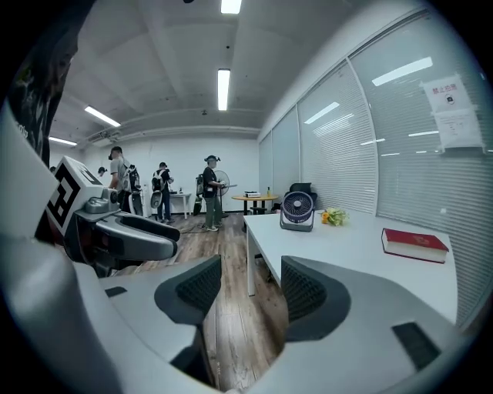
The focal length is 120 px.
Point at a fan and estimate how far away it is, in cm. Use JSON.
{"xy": [296, 205], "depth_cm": 54.6}
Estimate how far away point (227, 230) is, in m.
2.606
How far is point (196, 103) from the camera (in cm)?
291.9
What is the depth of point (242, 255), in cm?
162.0
